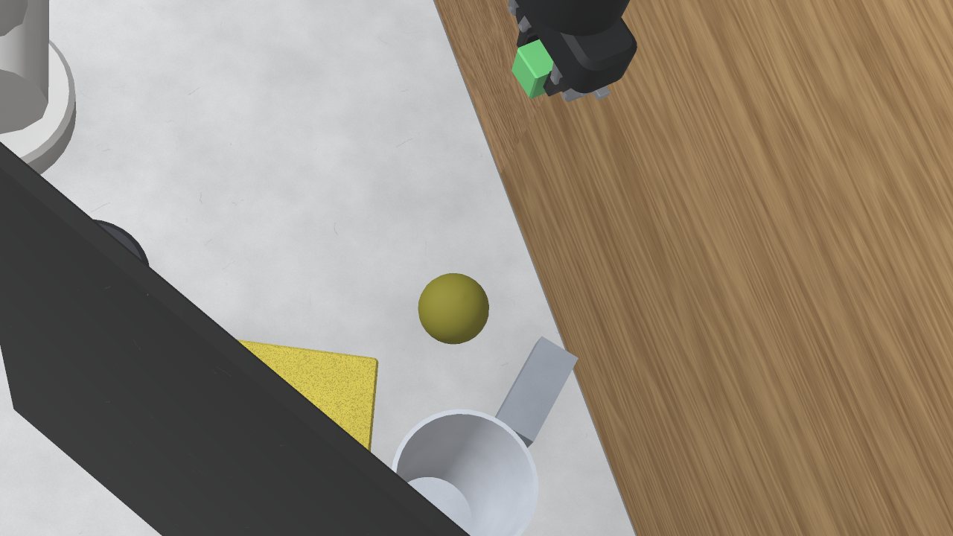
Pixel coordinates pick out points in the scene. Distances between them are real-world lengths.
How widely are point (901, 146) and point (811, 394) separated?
31.2 centimetres

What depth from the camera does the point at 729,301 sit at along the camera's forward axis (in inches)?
58.69

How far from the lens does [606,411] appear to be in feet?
6.098

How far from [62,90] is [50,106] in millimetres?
15

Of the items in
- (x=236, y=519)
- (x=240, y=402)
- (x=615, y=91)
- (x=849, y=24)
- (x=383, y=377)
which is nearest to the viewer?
(x=240, y=402)

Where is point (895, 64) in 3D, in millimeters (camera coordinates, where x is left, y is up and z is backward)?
(-340, 165, -1150)

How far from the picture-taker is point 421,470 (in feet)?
3.063

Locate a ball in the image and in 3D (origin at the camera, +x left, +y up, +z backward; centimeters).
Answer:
[453,308], at (1.5, -2.7, -95.0)

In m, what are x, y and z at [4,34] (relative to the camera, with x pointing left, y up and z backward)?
(0.278, 0.137, -0.834)

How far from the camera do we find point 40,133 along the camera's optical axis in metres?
0.940

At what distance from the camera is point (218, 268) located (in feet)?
3.187

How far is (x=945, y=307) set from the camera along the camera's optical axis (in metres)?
1.161

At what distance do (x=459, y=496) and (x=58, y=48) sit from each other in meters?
0.424

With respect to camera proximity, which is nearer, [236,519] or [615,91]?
[236,519]

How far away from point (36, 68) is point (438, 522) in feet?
1.677

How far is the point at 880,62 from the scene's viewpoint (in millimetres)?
1167

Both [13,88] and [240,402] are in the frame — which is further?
[13,88]

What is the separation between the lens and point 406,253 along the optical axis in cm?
100.9
